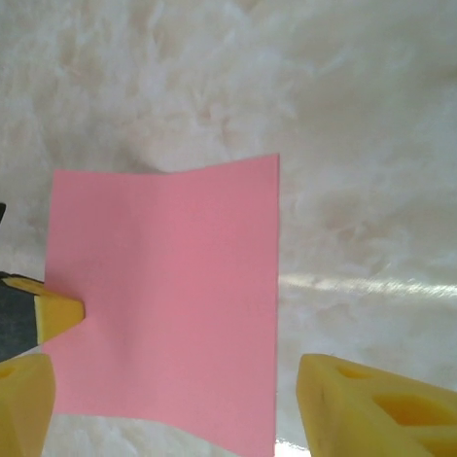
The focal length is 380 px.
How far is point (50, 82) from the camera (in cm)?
46.0
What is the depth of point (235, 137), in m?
0.26
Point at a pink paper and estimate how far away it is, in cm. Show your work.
Position in the image: (168, 257)
Edges: (159, 421), (161, 175)
Size in the image = sqrt((161 - 159)**2 + (421 - 175)**2) = 246 px
True size ~ 18.8 cm
Depth = focal length * true size / size in the image = 380 * 18.8 / 246 = 29.0 cm
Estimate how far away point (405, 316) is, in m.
0.18
